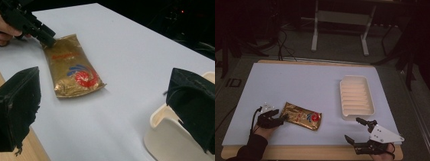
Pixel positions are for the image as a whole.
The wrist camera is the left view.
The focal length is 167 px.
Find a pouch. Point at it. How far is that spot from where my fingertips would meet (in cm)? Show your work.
Where the fingertips would meet: at (100, 78), depth ≈ 11.2 cm
Pouch: at (73, 71), depth ≈ 32.3 cm
Ahead = object depth - fingertip depth = 32.3 - 11.2 = 21.1 cm
Right of the fingertips ≈ -3.4 cm
Down from the fingertips ≈ -0.2 cm
Total distance = √(ahead² + right² + down²) = √(21.1² + (-3.4)² + (-0.2)²) = 21.4 cm
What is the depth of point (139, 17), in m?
1.658
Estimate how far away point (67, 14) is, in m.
0.615
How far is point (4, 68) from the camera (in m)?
0.343
